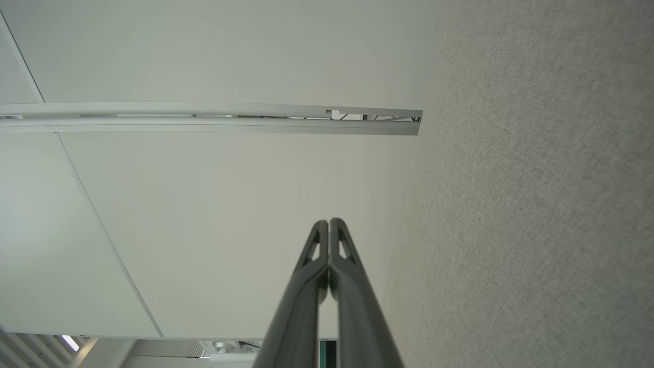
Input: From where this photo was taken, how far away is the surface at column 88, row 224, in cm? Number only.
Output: 68.9
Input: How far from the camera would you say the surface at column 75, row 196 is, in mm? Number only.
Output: 646
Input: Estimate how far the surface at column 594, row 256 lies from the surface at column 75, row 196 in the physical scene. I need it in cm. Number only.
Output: 96.2
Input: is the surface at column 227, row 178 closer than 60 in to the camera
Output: Yes.
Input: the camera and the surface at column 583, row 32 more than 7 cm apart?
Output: Yes.
